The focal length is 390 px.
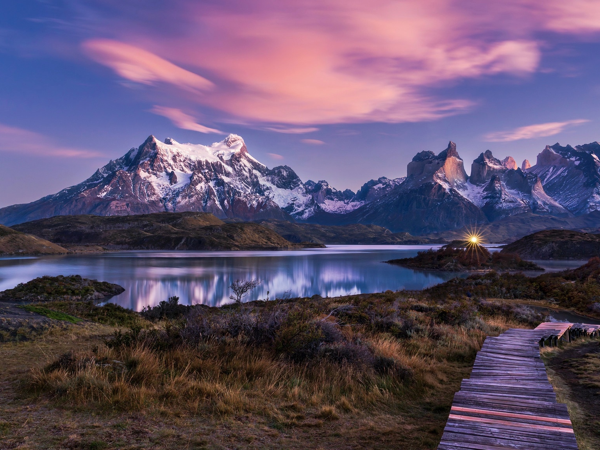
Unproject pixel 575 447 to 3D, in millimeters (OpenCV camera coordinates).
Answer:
(3732, 3019, 4902)

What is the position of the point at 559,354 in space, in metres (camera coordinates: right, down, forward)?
(9.69, 4.82, 13.57)

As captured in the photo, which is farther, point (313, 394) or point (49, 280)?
point (49, 280)

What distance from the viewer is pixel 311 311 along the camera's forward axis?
16925 millimetres

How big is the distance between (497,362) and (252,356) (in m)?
6.44

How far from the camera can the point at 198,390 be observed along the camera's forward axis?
7.85 meters

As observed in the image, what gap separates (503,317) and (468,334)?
9.76 metres

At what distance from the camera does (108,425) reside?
6364 millimetres

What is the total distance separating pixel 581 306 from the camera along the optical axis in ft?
102

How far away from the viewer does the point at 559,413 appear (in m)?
6.10

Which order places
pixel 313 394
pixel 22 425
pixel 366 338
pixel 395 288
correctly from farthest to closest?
pixel 395 288, pixel 366 338, pixel 313 394, pixel 22 425

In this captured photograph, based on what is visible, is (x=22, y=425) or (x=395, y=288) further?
(x=395, y=288)

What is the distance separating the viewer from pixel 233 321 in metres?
11.4

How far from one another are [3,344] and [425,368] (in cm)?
1218

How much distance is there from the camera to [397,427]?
22.8 feet

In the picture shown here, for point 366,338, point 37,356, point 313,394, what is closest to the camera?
point 313,394

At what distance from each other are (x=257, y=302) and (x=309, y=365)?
28.9 m

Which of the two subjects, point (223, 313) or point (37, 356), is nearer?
point (37, 356)

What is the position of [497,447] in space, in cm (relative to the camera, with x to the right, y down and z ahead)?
(271, 306, 507)

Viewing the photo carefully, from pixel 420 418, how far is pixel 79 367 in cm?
694

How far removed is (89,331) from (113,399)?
927 centimetres

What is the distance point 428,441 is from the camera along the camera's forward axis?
6347 millimetres

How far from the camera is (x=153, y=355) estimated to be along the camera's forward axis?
906 centimetres
